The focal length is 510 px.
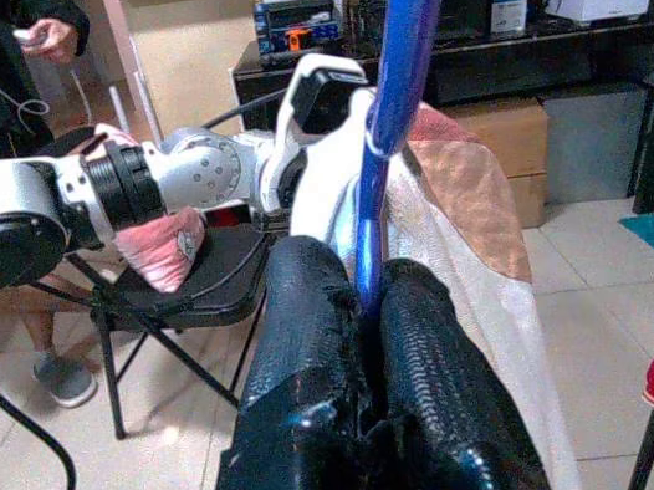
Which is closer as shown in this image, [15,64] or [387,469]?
[387,469]

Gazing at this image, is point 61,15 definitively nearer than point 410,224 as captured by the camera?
No

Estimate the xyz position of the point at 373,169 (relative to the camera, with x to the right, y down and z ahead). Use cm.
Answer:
(0.7, -1.2, 7.9)

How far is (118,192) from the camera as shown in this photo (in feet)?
1.147

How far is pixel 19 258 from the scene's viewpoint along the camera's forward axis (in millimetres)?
313

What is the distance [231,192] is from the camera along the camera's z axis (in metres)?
0.387

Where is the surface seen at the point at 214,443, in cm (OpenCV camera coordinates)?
(-27.1, 47.0, 119.8)

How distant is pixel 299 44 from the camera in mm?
1490

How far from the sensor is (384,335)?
0.075m

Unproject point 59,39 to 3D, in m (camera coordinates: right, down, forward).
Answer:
(-0.512, -0.392, 0.920)

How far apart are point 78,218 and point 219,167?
0.342 feet

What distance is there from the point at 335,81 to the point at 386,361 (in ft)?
0.839

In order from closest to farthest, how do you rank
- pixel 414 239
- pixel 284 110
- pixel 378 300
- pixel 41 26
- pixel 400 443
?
pixel 400 443 → pixel 378 300 → pixel 414 239 → pixel 284 110 → pixel 41 26

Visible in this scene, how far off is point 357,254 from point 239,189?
1.040 ft

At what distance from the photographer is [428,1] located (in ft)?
0.212

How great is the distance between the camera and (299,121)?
1.054ft

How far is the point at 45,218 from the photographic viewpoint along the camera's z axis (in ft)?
1.026

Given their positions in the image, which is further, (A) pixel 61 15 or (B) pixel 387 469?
(A) pixel 61 15

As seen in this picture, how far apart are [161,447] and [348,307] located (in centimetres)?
130.4

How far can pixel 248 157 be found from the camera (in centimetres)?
38.1

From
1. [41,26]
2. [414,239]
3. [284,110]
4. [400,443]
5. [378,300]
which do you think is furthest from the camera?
[41,26]

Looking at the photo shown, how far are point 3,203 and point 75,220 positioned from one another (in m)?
0.049
